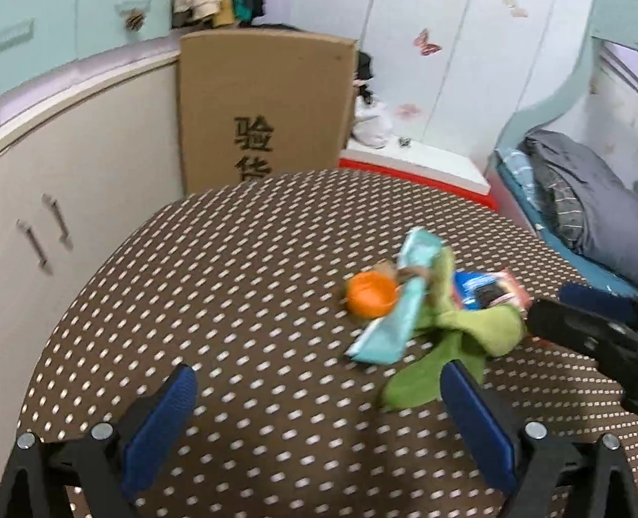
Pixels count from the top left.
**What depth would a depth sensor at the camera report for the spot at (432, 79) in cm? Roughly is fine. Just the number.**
118

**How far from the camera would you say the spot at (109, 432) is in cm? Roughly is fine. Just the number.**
6

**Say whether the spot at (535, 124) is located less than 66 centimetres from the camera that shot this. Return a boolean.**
False

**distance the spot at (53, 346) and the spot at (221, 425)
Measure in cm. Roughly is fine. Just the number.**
13

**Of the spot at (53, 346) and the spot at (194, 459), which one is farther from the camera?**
spot at (53, 346)

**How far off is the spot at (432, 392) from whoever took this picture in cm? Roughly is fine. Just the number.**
15

